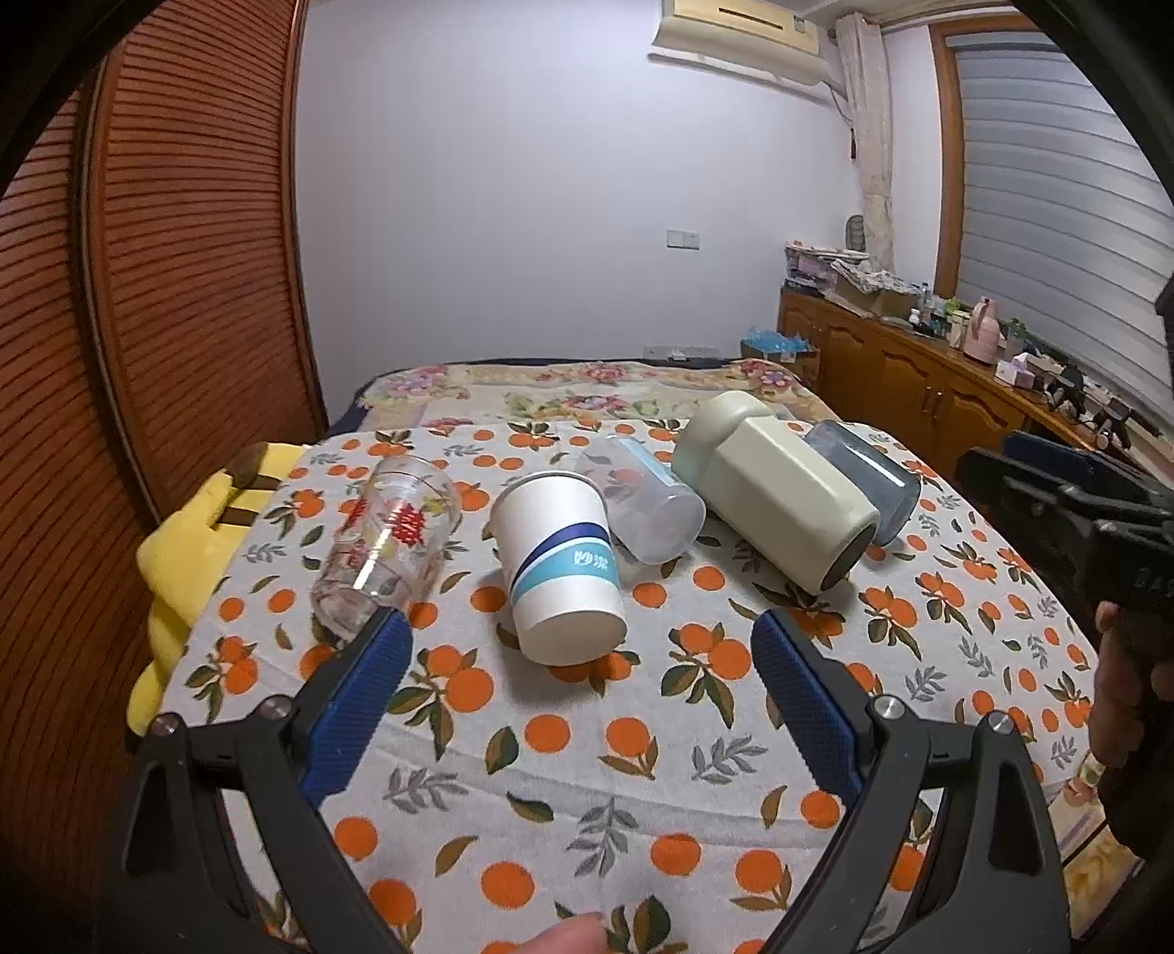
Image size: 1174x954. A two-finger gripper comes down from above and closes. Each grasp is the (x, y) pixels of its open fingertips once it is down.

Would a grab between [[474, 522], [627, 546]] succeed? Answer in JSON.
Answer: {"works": true}

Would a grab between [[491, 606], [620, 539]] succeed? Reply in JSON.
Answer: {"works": true}

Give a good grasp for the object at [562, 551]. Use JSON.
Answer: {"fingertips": [[482, 578], [630, 562]]}

